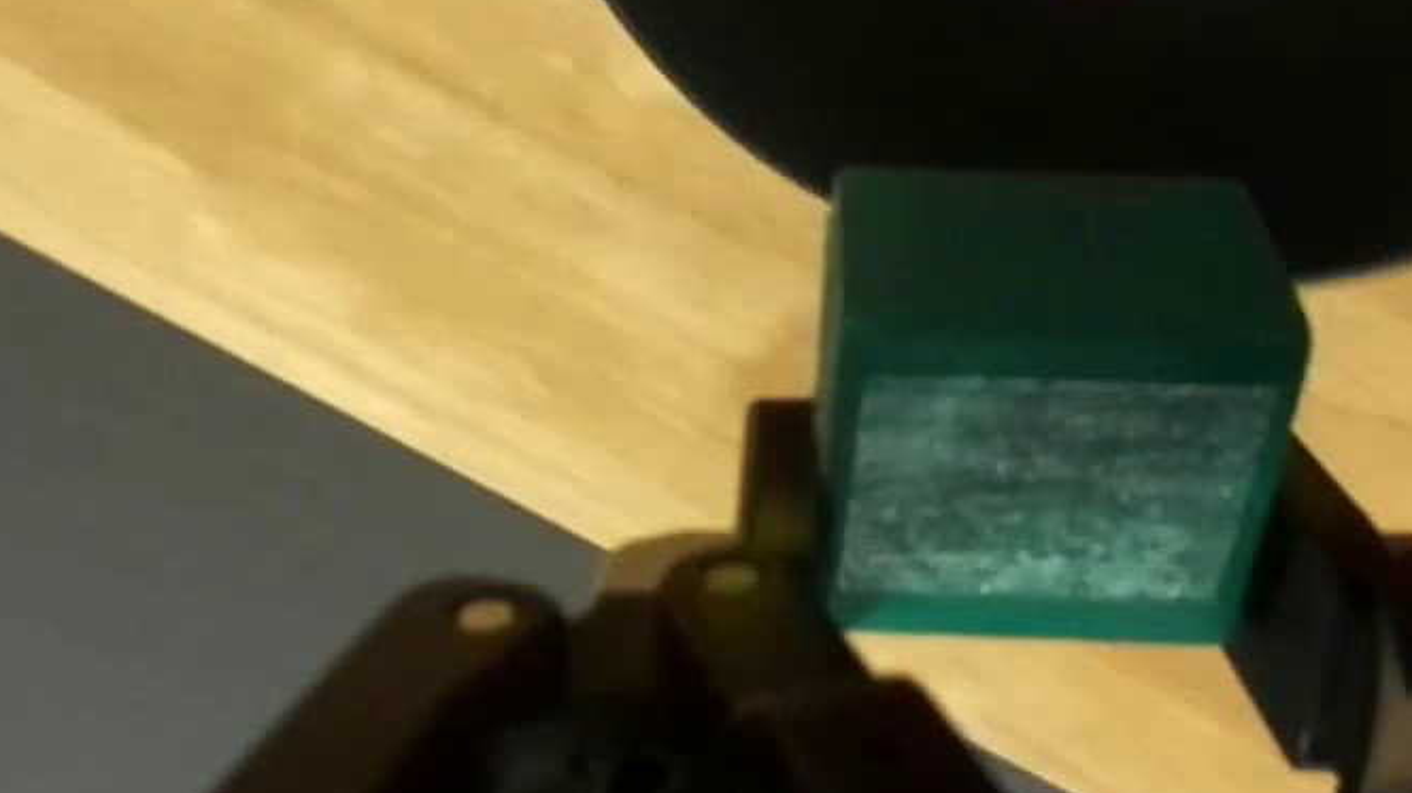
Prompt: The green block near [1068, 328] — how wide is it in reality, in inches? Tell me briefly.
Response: Somewhere near 1.6 inches.

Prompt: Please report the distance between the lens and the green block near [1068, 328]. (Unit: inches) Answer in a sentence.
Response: Its depth is about 5.2 inches.

